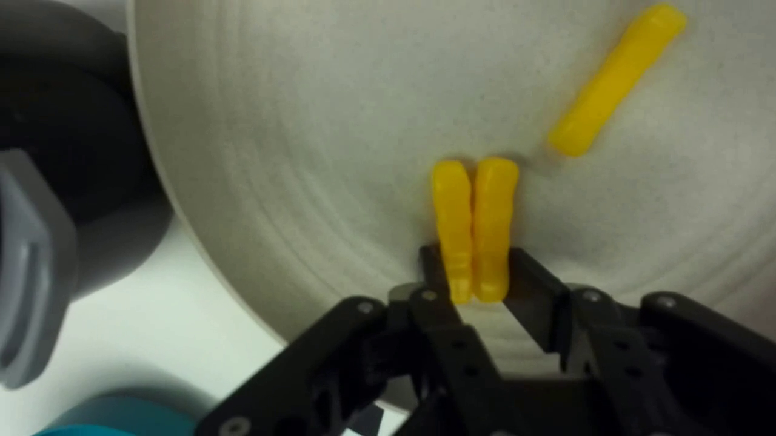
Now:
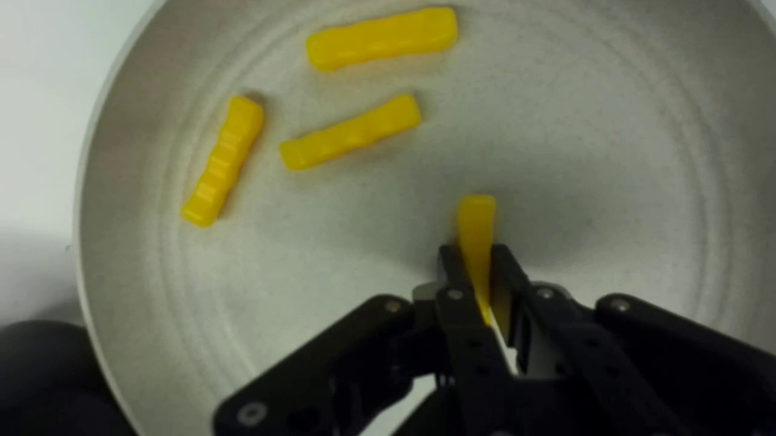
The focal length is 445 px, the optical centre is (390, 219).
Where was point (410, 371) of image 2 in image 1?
on the gripper
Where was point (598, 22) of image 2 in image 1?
out of view
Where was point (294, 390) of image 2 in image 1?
on the gripper
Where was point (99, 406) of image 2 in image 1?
[114, 98]
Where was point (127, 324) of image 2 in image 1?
[167, 23]
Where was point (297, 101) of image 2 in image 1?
out of view
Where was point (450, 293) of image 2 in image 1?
on the gripper
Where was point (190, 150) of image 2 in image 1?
out of view
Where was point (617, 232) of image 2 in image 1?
[737, 84]
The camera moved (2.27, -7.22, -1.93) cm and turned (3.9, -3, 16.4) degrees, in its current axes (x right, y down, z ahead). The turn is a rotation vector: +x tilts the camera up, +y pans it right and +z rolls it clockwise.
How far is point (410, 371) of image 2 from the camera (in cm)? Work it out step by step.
Match in image 1: it moves with the camera, so can't triangulate
Estimated depth ≈ 12.4 cm
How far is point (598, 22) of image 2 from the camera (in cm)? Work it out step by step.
Match in image 1: out of view, so can't triangulate
Estimated depth ≈ 14.9 cm
